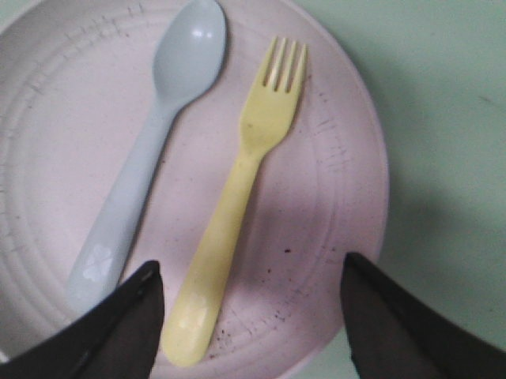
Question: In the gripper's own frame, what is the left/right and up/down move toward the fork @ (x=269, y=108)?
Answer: 0.6 cm right, 3.7 cm up

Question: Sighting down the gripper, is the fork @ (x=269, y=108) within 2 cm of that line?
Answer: No

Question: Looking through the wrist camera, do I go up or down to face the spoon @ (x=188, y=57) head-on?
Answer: Up

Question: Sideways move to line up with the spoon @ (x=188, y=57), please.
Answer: 3.4 cm left

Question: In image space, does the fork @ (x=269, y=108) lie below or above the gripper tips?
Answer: Above

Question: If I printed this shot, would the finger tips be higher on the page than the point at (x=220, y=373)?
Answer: Yes

